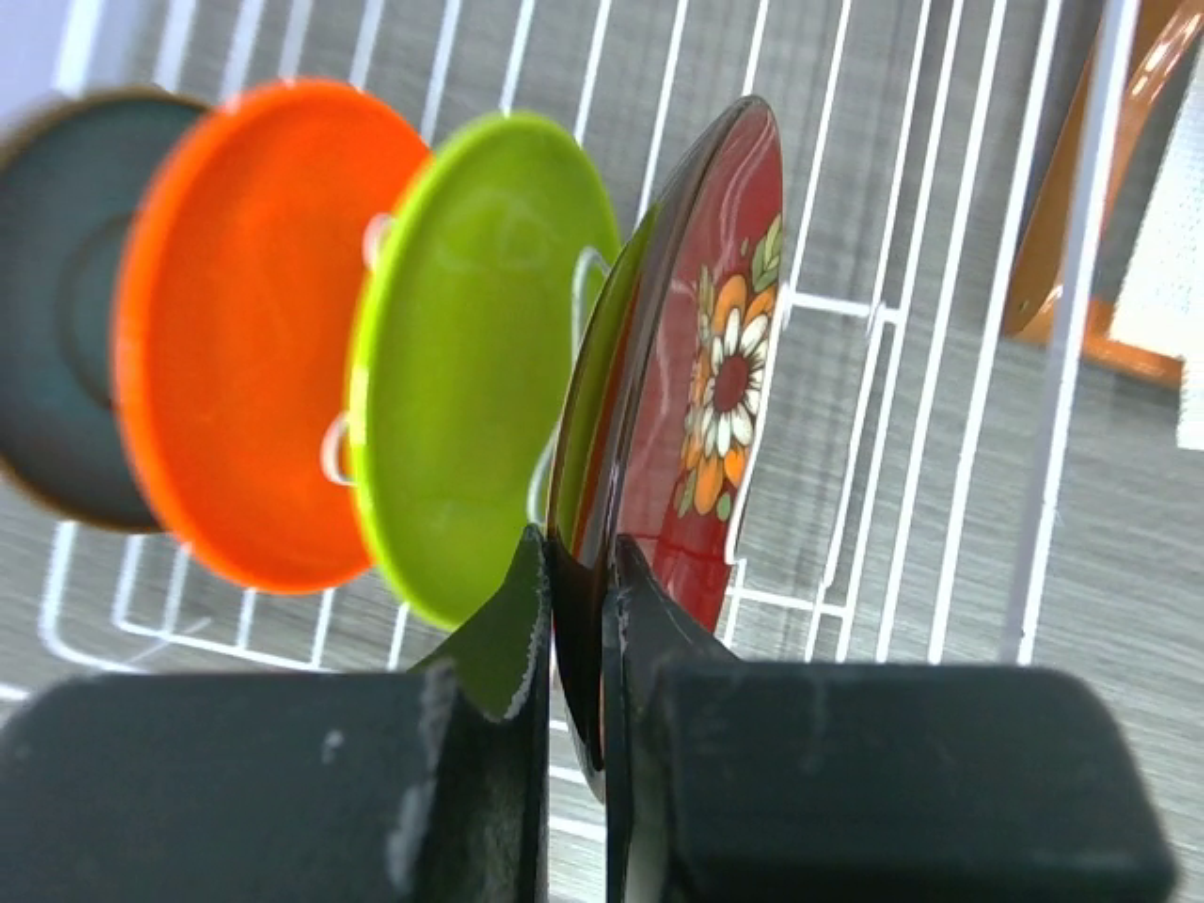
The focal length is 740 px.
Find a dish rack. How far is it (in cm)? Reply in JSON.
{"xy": [633, 76], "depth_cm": 29.7}
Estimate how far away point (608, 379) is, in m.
0.13
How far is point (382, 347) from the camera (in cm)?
15.8
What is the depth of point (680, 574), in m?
0.20
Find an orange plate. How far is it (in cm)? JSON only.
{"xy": [245, 253], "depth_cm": 18.8}
